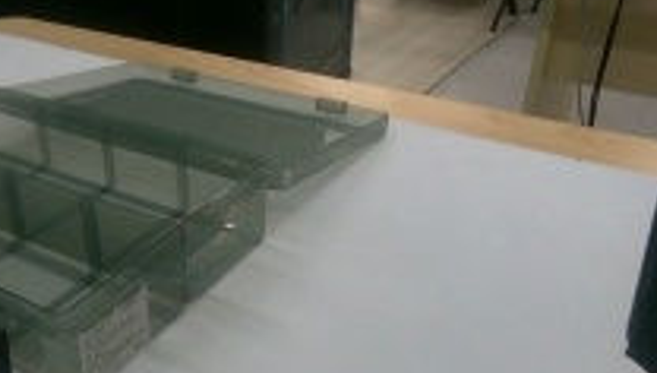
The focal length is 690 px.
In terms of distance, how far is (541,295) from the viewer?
0.294 m

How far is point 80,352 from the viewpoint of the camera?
0.214m

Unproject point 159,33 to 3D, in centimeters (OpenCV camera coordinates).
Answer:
(-35.6, -32.0, 142.2)

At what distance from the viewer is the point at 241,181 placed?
0.946 feet

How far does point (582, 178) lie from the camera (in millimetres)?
389

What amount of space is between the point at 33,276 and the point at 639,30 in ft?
4.658

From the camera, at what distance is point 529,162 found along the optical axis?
1.326 feet

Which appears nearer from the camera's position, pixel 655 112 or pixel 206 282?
pixel 206 282

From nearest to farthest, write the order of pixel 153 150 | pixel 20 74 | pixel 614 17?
pixel 153 150, pixel 20 74, pixel 614 17

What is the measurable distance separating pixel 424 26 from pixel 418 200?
311.9cm

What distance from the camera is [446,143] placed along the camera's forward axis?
42.5 cm

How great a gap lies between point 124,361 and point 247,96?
25.9 centimetres

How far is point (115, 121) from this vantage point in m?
0.343

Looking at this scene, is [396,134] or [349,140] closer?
[349,140]

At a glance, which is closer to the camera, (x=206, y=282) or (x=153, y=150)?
(x=206, y=282)

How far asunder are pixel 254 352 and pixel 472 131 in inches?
11.18

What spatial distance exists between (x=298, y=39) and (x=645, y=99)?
864 mm

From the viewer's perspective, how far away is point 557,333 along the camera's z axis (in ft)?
0.892

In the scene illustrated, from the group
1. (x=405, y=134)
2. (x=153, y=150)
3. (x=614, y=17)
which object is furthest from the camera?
(x=614, y=17)

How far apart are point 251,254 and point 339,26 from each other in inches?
74.78

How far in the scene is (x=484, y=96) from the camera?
254.8 cm

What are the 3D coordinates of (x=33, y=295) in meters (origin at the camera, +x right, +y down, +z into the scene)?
(-0.123, 0.045, 0.271)

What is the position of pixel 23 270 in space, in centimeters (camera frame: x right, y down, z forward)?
(-13.4, 3.7, 28.6)
